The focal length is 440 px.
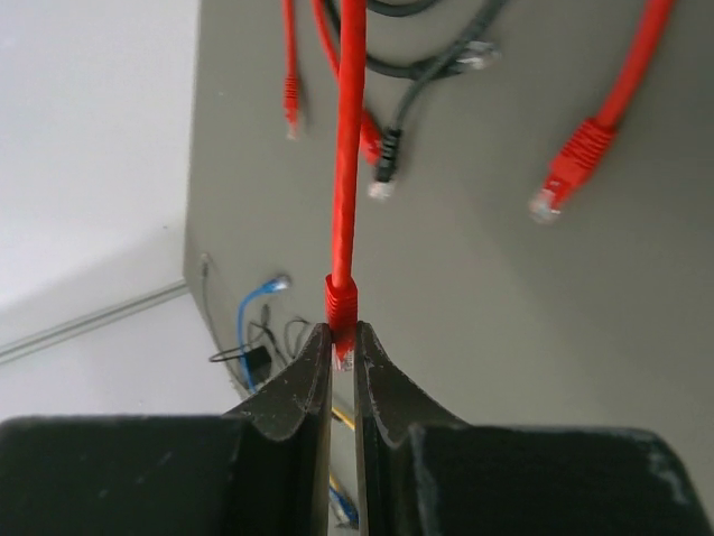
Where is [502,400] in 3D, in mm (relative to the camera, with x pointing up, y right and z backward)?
(-77, 84, -252)

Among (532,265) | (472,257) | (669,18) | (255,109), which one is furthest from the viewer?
(255,109)

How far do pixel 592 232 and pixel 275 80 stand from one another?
0.263 m

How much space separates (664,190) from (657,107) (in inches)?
1.07

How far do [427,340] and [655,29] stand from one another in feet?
0.677

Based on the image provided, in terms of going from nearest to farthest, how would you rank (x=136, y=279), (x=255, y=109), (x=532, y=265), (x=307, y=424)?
(x=307, y=424) → (x=532, y=265) → (x=255, y=109) → (x=136, y=279)

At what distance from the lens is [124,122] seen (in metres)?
0.505

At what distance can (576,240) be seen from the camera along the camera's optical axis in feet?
0.585

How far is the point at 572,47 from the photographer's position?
154 mm

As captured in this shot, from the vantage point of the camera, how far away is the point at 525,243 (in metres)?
0.200

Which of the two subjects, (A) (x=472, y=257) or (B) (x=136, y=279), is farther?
(B) (x=136, y=279)

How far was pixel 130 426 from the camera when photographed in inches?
1.32

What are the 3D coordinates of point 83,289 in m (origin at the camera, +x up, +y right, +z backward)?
(-0.044, -0.547, -0.870)

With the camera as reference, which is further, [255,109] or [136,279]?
[136,279]

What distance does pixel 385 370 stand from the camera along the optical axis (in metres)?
0.099

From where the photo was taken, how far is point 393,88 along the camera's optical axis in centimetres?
23.4

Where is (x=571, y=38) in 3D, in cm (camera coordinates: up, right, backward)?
(8.0, 7.5, -15.3)

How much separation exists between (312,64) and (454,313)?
186 mm

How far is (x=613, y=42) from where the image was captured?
143 mm

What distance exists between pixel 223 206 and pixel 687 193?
516 millimetres

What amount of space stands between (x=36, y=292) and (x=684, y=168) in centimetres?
93.5

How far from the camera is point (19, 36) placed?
359 mm

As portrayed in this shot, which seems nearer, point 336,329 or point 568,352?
point 336,329
